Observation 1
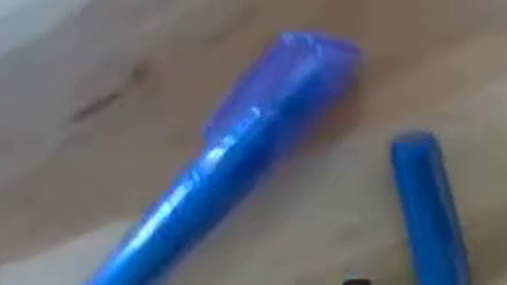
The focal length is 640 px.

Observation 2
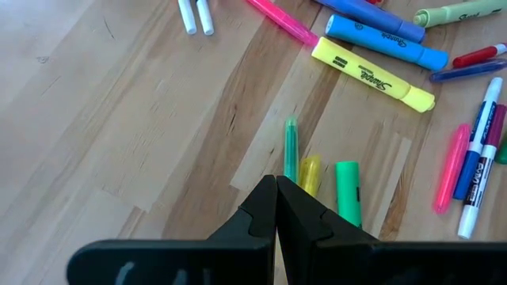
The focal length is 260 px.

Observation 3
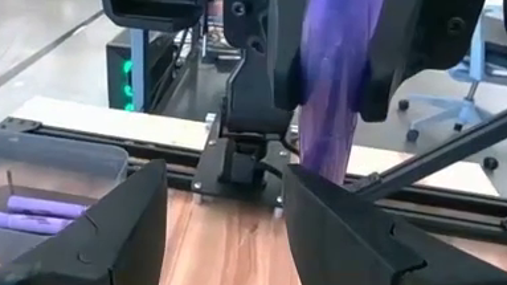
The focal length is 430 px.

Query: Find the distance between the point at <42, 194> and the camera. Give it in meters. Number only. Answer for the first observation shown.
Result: 0.137
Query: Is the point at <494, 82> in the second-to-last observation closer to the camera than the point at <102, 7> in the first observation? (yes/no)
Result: no
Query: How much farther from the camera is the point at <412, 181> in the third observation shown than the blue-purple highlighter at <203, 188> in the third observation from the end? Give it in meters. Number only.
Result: 0.422
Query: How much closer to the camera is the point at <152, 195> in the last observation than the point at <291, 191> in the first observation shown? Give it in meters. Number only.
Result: 0.050
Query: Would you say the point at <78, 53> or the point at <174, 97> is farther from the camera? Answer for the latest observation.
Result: point at <78, 53>
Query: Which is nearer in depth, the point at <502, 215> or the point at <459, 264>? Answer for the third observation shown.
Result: point at <459, 264>
